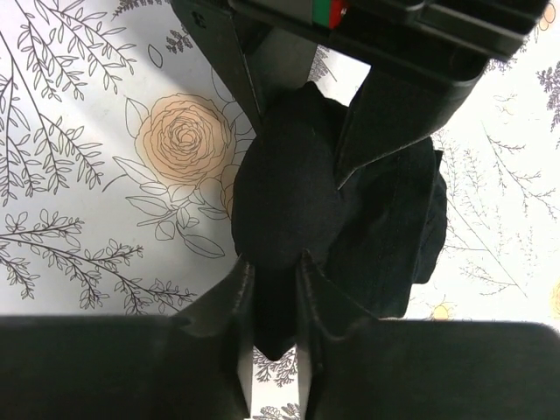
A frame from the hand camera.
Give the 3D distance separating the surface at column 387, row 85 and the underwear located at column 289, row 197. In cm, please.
approximately 5.3 cm
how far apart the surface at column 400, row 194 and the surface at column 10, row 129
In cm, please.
approximately 15.9 cm
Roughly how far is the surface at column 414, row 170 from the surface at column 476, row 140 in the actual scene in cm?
approximately 7.9 cm
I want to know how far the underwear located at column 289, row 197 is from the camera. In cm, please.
approximately 12.0 cm
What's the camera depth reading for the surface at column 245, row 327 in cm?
approximately 7.8 cm
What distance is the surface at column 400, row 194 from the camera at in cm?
approximately 15.2 cm
